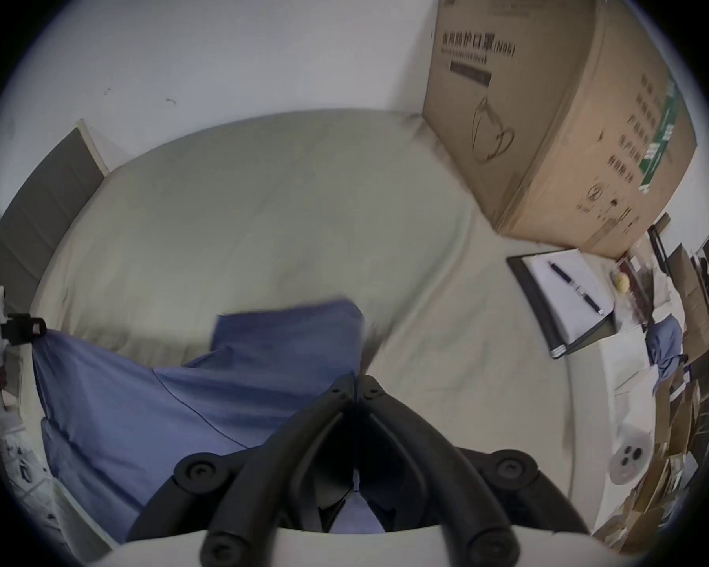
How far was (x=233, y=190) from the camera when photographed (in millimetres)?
343

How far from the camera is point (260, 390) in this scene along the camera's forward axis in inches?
7.16

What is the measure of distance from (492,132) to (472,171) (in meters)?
0.097

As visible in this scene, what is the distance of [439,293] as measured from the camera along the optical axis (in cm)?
25.0

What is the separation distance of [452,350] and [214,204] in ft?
1.376

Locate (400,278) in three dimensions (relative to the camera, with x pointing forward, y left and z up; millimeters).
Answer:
(259, -54, 5)

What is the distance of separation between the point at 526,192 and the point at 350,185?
0.276 meters

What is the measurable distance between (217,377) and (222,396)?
0.066 feet

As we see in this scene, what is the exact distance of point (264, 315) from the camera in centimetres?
22.9

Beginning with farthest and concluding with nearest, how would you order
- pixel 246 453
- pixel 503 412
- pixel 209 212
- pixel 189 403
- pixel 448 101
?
pixel 448 101 > pixel 209 212 > pixel 503 412 > pixel 189 403 > pixel 246 453

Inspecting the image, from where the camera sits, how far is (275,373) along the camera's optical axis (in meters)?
0.192

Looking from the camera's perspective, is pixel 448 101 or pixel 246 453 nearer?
pixel 246 453

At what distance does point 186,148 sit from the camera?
0.487 metres

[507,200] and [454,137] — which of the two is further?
[454,137]

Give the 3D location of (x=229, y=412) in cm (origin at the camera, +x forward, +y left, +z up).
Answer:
(16.5, 11.6, -12.0)

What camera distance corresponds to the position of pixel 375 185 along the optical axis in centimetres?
35.2

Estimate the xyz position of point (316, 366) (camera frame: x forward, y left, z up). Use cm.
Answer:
(20.4, 3.6, -8.1)

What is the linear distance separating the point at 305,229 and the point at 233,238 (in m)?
0.107

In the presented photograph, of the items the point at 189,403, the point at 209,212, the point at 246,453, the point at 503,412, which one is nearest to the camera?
the point at 246,453

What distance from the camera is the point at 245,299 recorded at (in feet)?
0.781

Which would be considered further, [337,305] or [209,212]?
[209,212]

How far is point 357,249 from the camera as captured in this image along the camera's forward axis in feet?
0.915

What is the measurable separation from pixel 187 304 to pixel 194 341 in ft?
0.174
